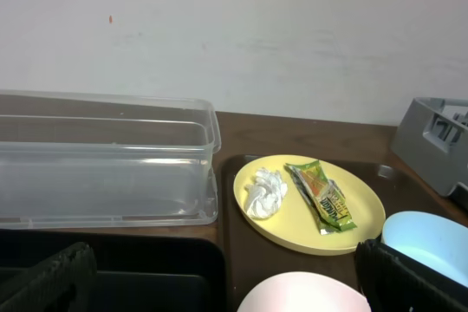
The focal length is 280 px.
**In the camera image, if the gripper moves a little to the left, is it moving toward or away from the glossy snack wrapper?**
away from

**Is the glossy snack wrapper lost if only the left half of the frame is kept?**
yes

